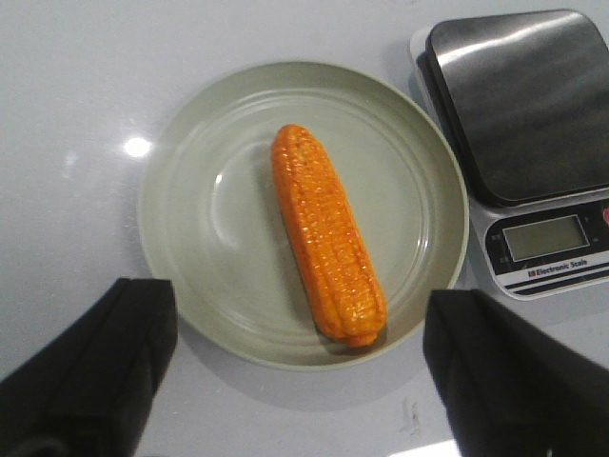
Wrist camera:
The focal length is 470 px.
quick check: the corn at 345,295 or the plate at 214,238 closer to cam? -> corn
